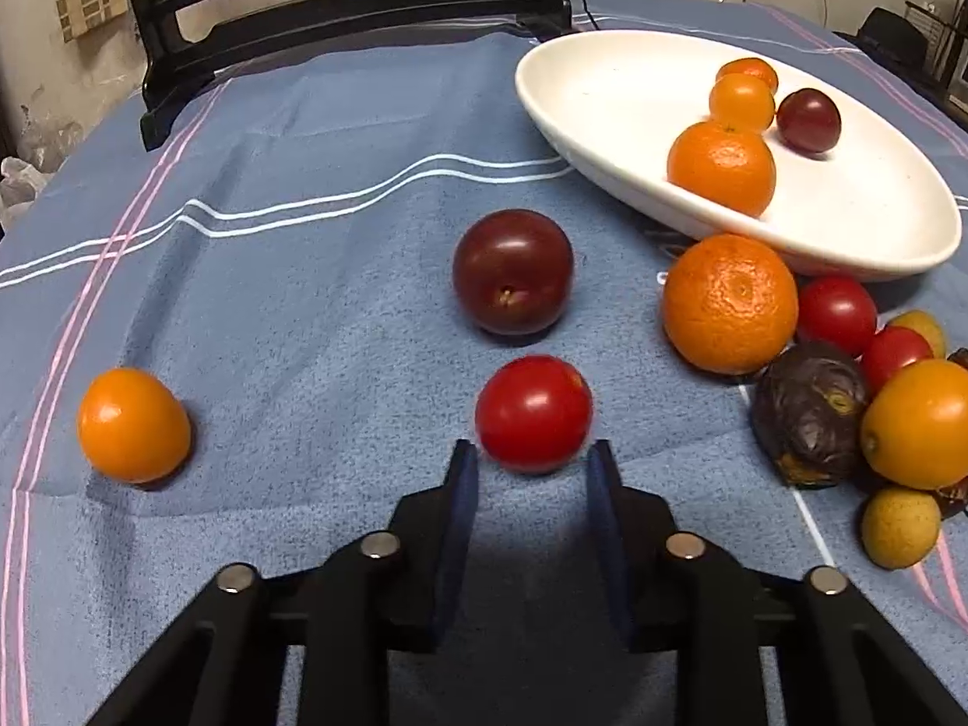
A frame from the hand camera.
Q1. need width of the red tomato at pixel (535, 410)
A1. 28 millimetres or so.

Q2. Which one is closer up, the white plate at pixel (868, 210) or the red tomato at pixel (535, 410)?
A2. Closer: the red tomato

